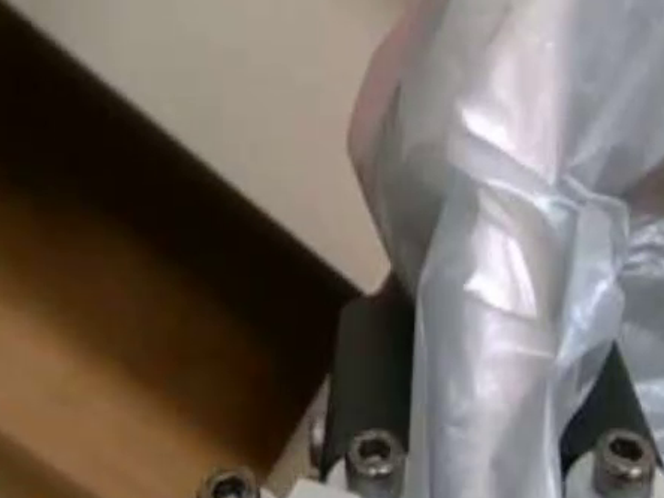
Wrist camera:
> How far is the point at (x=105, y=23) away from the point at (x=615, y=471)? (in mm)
290 millimetres
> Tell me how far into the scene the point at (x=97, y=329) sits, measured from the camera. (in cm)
54.2 centimetres
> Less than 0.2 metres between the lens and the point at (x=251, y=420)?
nope
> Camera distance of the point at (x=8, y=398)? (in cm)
47.6 centimetres
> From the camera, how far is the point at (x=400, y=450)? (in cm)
9.9 centimetres
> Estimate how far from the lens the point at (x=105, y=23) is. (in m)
0.330 metres
